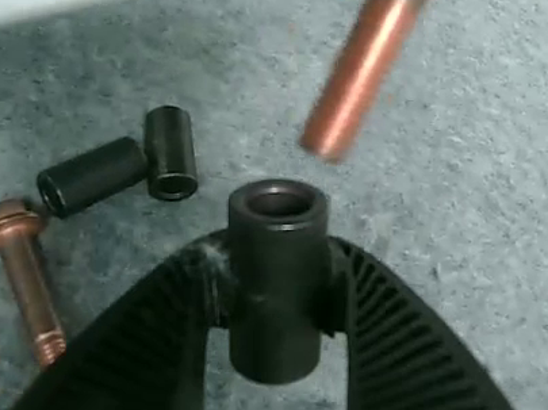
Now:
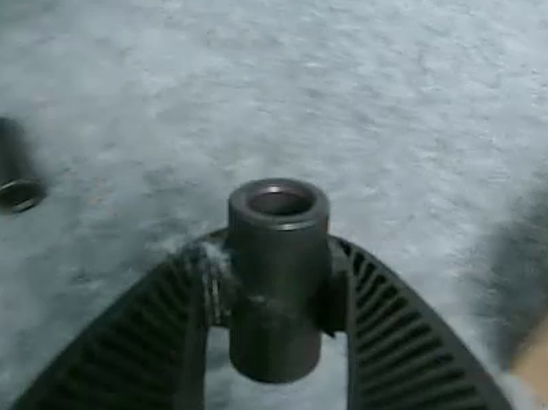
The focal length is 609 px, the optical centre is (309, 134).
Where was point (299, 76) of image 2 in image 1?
[441, 146]
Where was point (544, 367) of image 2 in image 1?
out of view
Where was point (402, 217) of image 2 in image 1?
[513, 317]
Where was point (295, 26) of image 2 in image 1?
[446, 96]
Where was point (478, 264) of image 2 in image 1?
out of view
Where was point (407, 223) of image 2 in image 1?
[517, 326]
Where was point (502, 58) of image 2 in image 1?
out of view
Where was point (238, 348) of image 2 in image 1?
on the gripper
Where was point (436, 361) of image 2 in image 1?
on the gripper
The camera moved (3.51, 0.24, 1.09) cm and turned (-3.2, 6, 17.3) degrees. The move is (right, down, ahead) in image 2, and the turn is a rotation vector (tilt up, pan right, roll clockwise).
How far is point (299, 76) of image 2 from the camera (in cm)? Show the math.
Same point in image 1: (441, 146)
Lens distortion: small
Corrected for the turn = (441, 146) rotated by (3.2, -6, -17.3) degrees = (369, 83)
Parallax in x = 369 - 299 = 70 px
Pixels from centre = 369 - 309 = 60 px
Depth = (focal length * move right - pixels from centre * move ahead) / parallax = (609 * 3.51 - 60 * 1.09) / 70 = (2137.59 - 65.4) / 70 = 2072.19 / 70 = 29.6 cm
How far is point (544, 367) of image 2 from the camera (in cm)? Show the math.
Same point in image 1: out of view, so can't triangulate
Estimated depth ~ 19.4 cm
